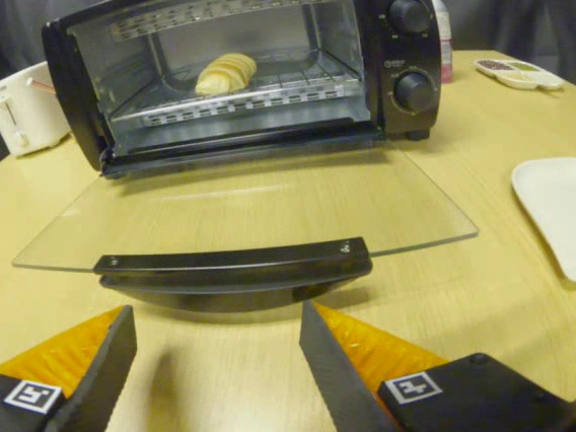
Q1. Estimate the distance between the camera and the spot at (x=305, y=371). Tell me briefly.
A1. The depth is 146 mm.

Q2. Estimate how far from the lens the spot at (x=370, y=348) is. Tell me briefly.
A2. I'd estimate 110 mm.

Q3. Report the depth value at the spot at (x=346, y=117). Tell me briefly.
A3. Depth: 293 mm.

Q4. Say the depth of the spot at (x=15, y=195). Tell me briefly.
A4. About 331 mm.

